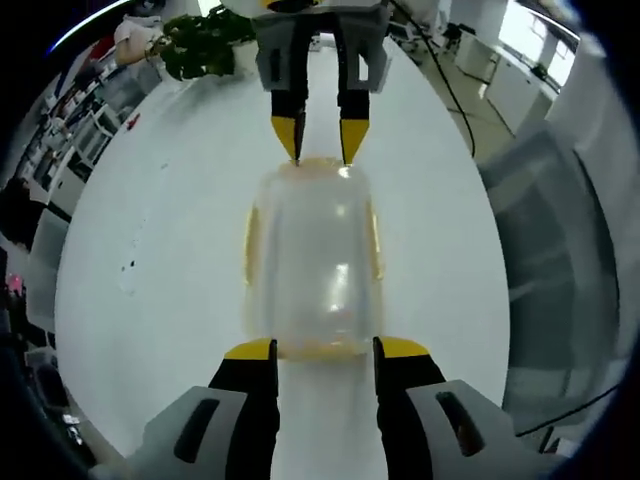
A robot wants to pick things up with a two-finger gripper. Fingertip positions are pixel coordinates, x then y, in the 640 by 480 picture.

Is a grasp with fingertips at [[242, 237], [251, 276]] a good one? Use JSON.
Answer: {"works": false, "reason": "slips"}

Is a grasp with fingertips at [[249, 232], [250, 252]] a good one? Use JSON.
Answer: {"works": false, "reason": "too_narrow"}

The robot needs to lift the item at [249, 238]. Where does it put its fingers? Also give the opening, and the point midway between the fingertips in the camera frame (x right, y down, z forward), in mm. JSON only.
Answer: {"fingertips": [[228, 252], [267, 251]], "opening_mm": 53, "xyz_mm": [-94, 14, 246]}

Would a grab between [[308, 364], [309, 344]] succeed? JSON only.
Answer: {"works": true}

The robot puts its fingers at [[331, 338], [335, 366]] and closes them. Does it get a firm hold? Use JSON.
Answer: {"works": false, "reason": "slips"}

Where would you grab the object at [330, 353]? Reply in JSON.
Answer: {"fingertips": [[315, 339], [317, 367]]}

